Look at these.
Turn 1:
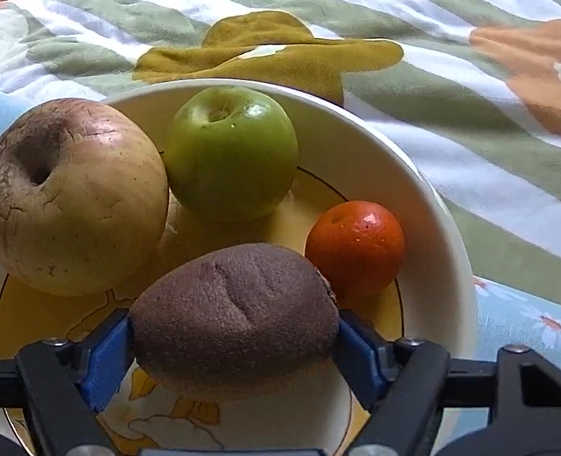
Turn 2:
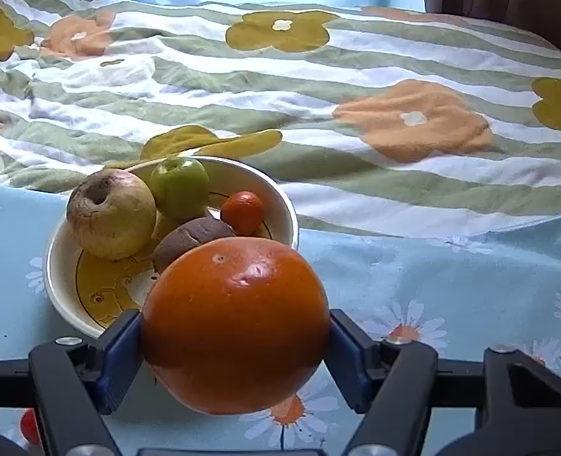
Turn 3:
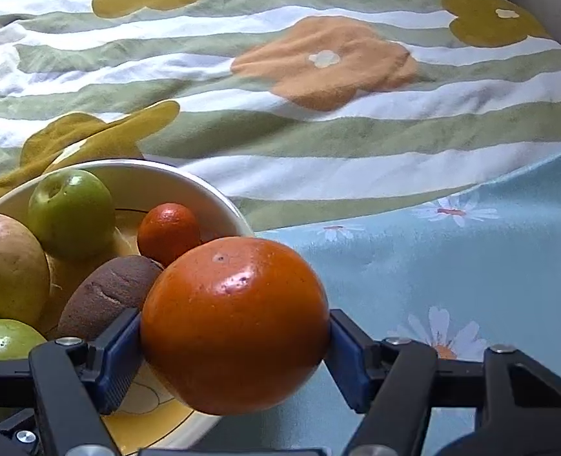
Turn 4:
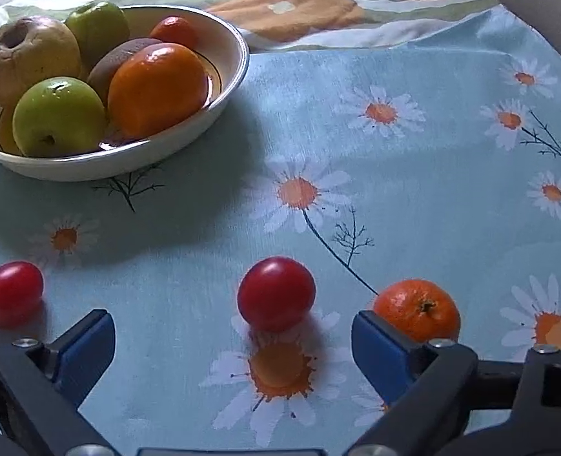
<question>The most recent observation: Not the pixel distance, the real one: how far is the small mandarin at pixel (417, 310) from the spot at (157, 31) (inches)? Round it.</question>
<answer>Close to 10 inches.</answer>
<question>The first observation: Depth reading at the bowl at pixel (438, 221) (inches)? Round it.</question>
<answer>It's roughly 7 inches from the lens.</answer>
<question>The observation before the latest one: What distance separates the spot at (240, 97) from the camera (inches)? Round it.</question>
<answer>26 inches or so.</answer>
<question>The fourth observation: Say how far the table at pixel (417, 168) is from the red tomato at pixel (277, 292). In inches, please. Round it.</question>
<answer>I'd say 5 inches.</answer>
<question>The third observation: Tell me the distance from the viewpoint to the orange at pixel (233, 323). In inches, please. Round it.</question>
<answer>Its depth is about 5 inches.</answer>
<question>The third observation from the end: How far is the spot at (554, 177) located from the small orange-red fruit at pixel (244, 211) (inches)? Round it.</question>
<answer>Just about 22 inches.</answer>
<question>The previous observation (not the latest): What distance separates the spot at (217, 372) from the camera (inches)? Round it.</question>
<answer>Maybe 5 inches.</answer>
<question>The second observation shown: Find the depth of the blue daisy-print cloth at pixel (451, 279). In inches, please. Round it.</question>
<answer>Roughly 14 inches from the viewpoint.</answer>
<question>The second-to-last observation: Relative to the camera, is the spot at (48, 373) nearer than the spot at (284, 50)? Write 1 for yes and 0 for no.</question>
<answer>1</answer>
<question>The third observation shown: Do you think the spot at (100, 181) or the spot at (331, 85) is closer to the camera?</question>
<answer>The nearer one is the spot at (100, 181).</answer>
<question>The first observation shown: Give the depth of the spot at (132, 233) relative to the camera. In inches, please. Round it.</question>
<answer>6 inches from the camera.</answer>
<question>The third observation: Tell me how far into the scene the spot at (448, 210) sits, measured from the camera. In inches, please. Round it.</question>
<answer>About 12 inches from the camera.</answer>
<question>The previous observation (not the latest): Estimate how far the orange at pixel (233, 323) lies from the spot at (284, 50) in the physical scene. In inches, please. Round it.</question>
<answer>I'd say 28 inches.</answer>
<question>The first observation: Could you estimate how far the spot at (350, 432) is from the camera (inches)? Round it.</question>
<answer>Roughly 6 inches.</answer>
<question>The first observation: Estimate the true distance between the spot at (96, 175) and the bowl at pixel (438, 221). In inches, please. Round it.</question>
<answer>Best guess: 5 inches.</answer>
